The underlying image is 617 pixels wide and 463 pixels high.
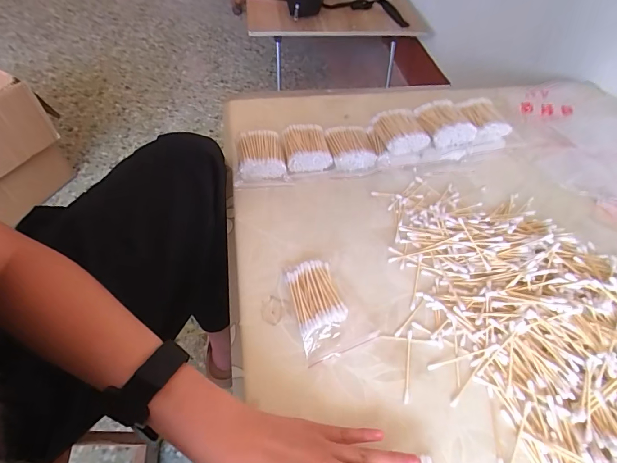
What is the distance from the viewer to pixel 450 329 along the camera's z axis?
1.185ft

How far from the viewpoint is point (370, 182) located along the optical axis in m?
0.485

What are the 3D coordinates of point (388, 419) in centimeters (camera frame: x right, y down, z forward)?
(7.1, 16.6, 31.6)

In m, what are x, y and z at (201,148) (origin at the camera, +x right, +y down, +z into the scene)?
(-0.131, -0.102, 0.438)

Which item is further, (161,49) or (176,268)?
(161,49)

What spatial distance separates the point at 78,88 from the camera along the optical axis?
52.07 inches

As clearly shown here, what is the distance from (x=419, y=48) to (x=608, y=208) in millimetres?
1004

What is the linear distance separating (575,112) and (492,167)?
0.225m

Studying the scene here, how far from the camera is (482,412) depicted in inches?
12.59

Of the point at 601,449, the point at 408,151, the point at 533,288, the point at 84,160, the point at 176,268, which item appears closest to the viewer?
the point at 601,449

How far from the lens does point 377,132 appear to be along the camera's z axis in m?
0.506

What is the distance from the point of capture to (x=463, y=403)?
0.323 m

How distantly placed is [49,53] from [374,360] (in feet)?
5.807

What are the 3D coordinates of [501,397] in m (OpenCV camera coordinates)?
(0.177, 0.152, 0.326)

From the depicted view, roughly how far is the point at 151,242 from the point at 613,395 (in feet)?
1.547

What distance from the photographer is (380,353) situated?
1.144ft

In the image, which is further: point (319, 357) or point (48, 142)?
point (48, 142)

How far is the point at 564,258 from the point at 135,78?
4.952 feet

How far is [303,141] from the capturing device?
49.9 cm

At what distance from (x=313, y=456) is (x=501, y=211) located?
361mm

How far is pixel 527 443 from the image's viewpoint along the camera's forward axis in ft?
0.991

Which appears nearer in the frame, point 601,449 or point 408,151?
point 601,449

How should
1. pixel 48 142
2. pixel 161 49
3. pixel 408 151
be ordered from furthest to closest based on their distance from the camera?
1. pixel 161 49
2. pixel 48 142
3. pixel 408 151
